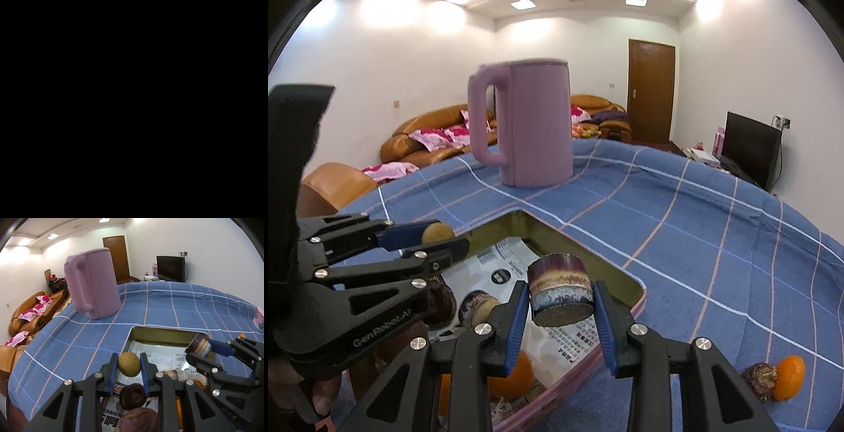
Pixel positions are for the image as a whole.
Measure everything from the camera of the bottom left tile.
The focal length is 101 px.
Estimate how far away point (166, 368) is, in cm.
15.9
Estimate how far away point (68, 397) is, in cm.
4.8
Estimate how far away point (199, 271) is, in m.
1.001
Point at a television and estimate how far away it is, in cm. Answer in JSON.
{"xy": [171, 268], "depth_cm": 140.3}
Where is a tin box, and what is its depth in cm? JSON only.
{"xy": [158, 334], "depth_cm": 18.8}
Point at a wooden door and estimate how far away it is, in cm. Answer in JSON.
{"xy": [116, 257], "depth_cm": 330.4}
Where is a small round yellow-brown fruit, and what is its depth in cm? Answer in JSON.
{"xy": [129, 363], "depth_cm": 10.0}
